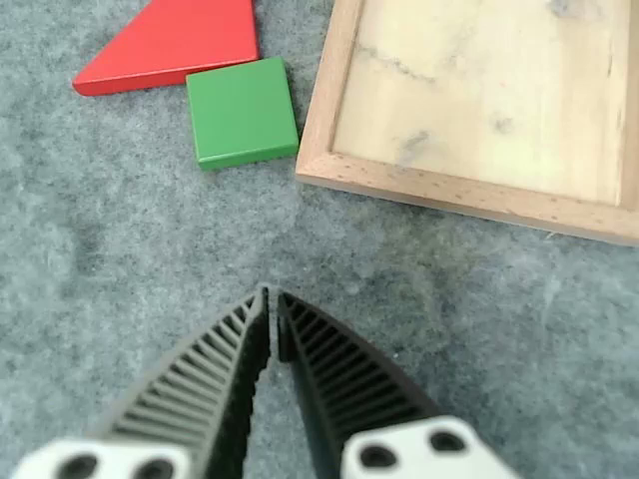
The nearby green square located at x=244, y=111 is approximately 3.7 centimetres in width.
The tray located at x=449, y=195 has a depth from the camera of 15.6 centimetres.
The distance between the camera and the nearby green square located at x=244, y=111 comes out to 16.6 centimetres.
